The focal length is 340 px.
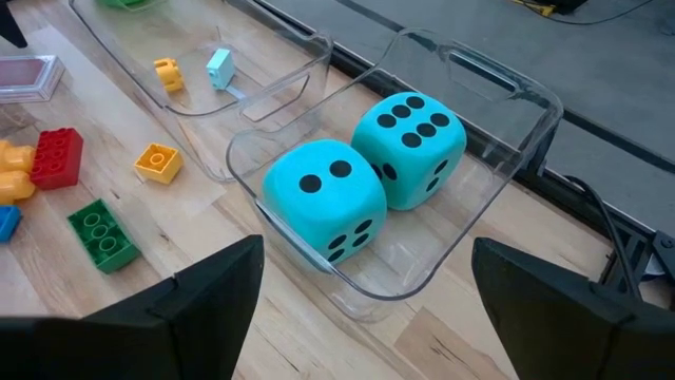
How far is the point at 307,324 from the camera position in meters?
0.286

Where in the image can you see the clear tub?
(506, 137)

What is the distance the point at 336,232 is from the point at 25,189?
12.22 inches

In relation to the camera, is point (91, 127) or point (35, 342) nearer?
point (35, 342)

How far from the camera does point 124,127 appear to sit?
39.7cm

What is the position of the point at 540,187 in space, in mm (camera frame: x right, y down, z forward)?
(218, -4, 367)

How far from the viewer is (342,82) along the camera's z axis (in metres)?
0.458

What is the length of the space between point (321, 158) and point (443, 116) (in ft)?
0.394

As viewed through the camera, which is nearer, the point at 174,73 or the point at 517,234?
the point at 517,234

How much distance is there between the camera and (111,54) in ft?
1.541

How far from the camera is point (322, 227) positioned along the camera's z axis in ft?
0.810

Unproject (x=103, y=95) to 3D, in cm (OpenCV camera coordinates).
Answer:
(-29.3, -12.0, 42.5)

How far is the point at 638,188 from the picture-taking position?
5.050ft

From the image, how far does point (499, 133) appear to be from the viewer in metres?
0.397

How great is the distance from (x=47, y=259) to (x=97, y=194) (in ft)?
0.236

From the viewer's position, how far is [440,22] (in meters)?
2.285

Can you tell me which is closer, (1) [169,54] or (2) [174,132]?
(2) [174,132]

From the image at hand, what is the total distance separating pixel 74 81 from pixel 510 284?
1.783 ft
